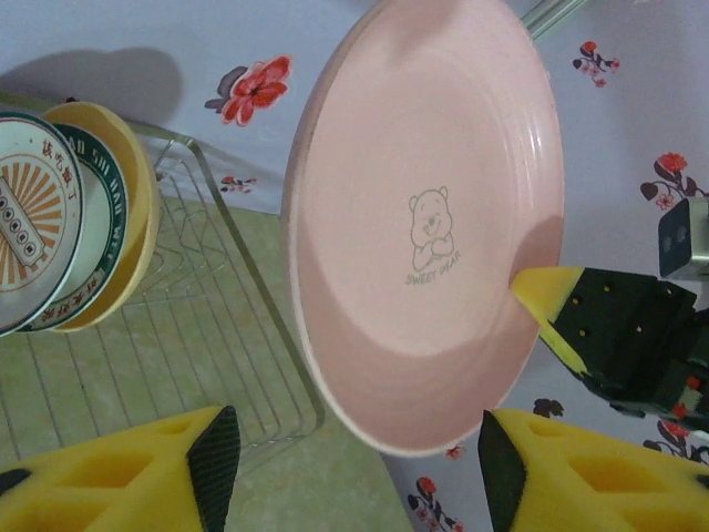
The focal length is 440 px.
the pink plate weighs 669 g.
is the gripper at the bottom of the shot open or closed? it's open, with a wide gap between the two fingers.
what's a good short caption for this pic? robot gripper handling dishes by a rack
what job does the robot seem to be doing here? putting dishes in a rack
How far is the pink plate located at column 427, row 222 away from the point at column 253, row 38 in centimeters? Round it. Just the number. 38
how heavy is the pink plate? 669 g
